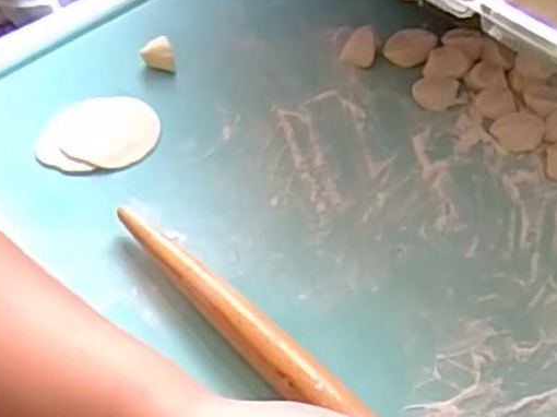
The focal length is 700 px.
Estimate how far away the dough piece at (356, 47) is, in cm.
50.9
